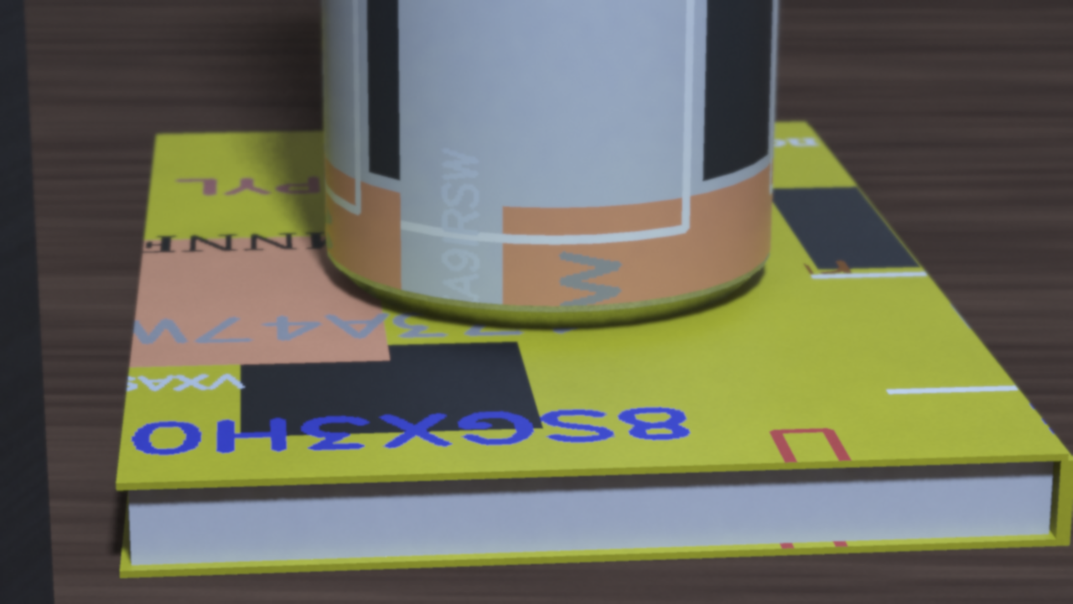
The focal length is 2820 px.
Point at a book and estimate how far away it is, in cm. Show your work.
Pixel: (552, 423)
Edges: (131, 356), (969, 327)
Apparent size = √((969 − 131)² + (356 − 327)²) = 839 px
True size ≈ 13.0 cm
Distance = focal length × true size / apparent size = 2820 × 13.0 / 839 = 43.7 cm
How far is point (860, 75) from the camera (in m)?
0.67
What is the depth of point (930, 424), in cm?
40.1
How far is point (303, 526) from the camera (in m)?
0.38
